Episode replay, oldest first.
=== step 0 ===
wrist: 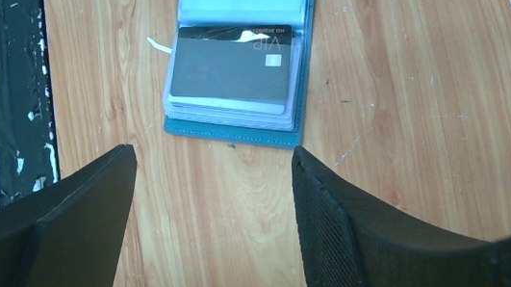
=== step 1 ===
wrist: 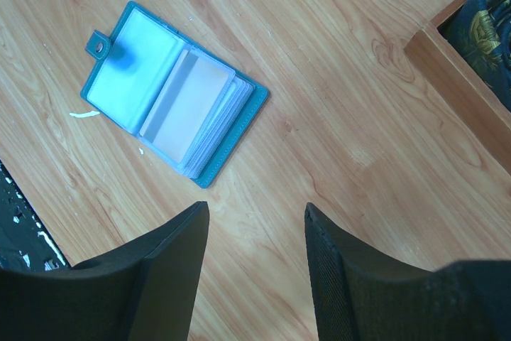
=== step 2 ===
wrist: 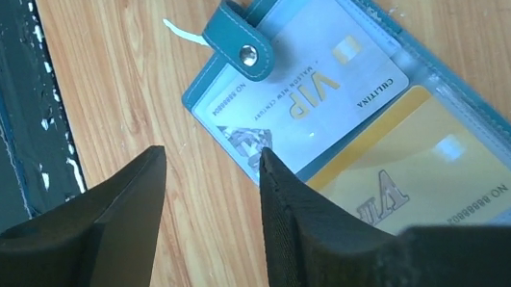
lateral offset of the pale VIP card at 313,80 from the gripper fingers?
4.5 cm to the right, roughly.
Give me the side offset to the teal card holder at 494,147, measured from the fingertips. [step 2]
Maybe 10.4 cm to the right.
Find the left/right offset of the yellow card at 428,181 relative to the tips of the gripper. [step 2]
8.6 cm to the right, approximately.
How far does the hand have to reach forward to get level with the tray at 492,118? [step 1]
7.2 cm forward.
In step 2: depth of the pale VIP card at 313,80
Estimated at 18.4 cm.
